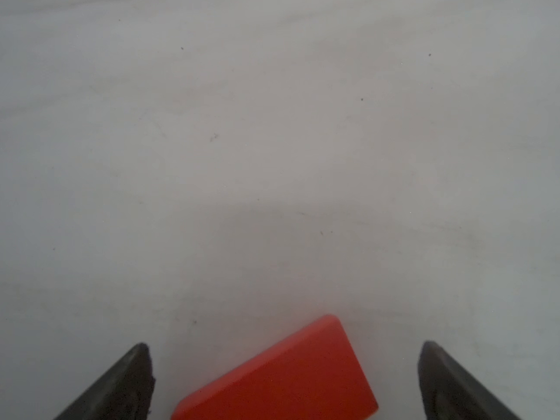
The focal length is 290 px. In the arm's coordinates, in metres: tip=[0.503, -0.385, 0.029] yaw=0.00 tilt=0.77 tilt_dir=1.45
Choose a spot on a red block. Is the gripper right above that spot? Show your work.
Red block: pixel (276, 391)
Spot straight below the gripper: (283, 360)
Offset right in the image ≈ -0.002 m
Offset up in the image ≈ -0.009 m
Image right, in the arm's axes = (cos(yaw), sin(yaw)) = (cos(0.00), sin(0.00)) = (1.000, 0.000)
Image up, in the arm's axes = (-sin(yaw), cos(yaw)) = (0.000, 1.000)
Move = offset right · image right + offset up · image up = -0.002 · (1.000, 0.000) + (-0.009) · (0.000, 1.000) = (-0.002, -0.009) m
Target = tip + move = (0.503, -0.385) + (-0.002, -0.009) = (0.501, -0.394) m
Distance to move = √((-0.002)² + (-0.009)²) = 0.009 m
Lined up (within 0.02 m)? 0.009 < 0.02, so yes
